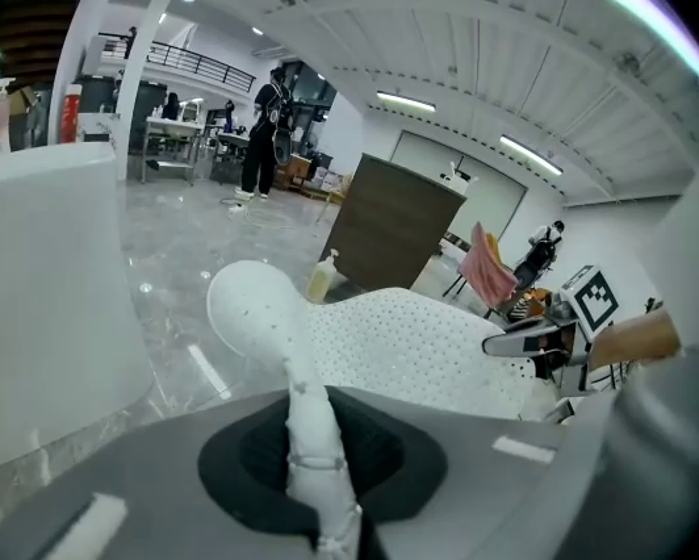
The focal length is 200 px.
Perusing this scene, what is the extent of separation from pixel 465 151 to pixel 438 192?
4.89 metres

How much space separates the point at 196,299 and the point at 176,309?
102 millimetres

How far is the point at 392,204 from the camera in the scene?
828 mm

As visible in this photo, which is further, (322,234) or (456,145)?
(456,145)

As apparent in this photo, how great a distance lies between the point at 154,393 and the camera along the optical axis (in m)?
0.34

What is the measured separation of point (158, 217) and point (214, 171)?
2192 millimetres

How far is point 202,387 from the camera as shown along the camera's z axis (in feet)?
1.43

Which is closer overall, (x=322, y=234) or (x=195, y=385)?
(x=195, y=385)

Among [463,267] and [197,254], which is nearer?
[197,254]

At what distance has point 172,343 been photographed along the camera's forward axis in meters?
0.48

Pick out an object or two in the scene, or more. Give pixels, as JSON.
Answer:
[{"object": "mat", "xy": [428, 341]}]

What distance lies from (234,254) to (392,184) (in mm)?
976

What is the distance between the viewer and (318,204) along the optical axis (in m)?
4.00

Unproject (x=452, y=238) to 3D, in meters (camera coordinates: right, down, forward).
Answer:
(2.718, -1.088, 5.004)

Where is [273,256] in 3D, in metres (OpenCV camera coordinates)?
(-0.513, -0.162, 1.284)

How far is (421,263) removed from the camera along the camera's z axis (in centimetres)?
83.9

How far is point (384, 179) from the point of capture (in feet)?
2.66

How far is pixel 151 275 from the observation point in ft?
2.12
